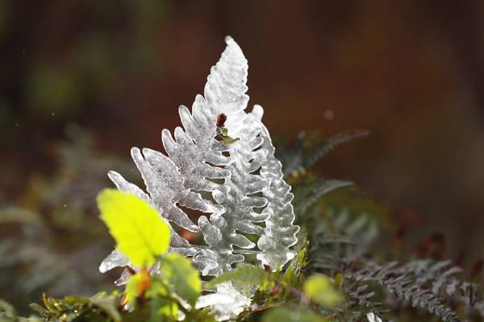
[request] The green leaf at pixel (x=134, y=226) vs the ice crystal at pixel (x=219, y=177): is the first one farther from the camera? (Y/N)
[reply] N.
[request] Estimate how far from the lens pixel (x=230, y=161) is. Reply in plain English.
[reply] It's roughly 32.1cm from the lens.
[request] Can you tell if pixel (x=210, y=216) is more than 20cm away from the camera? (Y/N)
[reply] Y.
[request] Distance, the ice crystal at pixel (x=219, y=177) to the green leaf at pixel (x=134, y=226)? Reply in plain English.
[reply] 5.3cm
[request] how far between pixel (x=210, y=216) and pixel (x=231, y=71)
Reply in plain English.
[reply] Roughly 5.3cm.
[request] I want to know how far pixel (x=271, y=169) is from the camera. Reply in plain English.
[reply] Close to 32.1cm.
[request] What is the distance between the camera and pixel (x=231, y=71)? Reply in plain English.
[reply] Its depth is about 31.8cm.
